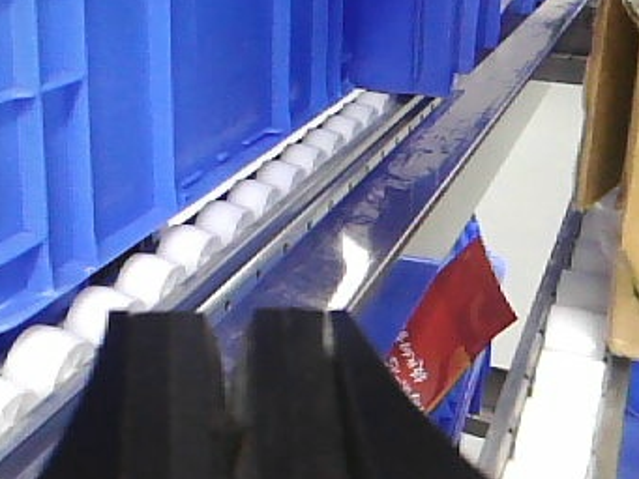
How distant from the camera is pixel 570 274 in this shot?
0.423 metres

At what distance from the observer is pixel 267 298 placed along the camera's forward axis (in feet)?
1.122

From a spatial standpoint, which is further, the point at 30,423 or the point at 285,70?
the point at 285,70

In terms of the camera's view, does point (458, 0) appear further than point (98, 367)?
Yes

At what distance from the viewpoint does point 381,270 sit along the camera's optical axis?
35.8cm

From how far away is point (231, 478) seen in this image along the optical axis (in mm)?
83

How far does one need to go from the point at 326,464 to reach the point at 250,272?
1.207ft

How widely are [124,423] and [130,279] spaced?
30.9 centimetres

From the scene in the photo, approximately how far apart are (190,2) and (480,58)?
37.2cm

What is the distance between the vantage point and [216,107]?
0.461 meters

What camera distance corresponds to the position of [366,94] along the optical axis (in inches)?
26.57

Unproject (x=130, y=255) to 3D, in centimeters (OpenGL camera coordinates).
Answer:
(-8.5, -0.8, -41.5)

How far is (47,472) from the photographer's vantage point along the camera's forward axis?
0.265 ft

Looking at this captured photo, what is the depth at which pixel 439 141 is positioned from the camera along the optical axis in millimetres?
502

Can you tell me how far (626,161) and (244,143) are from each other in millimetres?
228

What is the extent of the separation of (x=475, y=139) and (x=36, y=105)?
0.270 m

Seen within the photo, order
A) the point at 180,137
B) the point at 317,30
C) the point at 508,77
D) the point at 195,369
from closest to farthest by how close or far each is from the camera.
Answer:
the point at 195,369, the point at 180,137, the point at 317,30, the point at 508,77

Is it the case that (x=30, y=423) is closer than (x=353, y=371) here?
No

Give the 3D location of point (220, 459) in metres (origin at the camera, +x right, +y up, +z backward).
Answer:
(-0.009, -0.019, -0.085)

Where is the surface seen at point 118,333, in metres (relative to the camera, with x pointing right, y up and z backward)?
(-0.022, -0.011, -0.104)

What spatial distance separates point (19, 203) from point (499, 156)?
1.113 feet

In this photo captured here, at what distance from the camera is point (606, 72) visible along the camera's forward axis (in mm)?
334

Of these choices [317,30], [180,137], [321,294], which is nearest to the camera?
[321,294]
